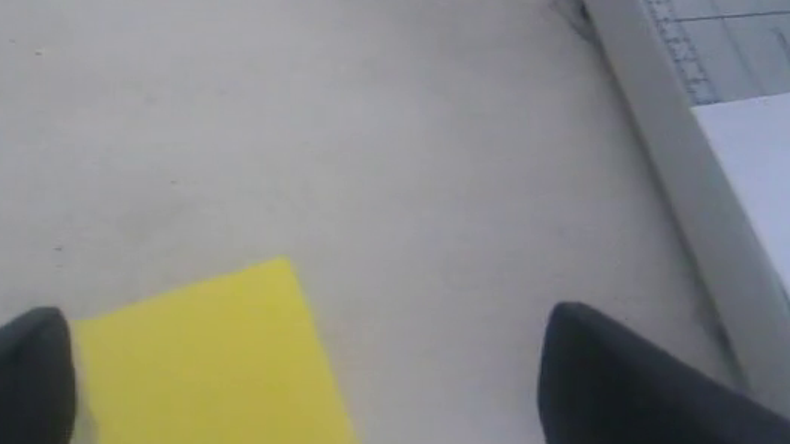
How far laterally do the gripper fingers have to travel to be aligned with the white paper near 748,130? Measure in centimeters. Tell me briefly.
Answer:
About 17.0 cm to the right.
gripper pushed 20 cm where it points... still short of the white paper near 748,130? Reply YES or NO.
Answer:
NO
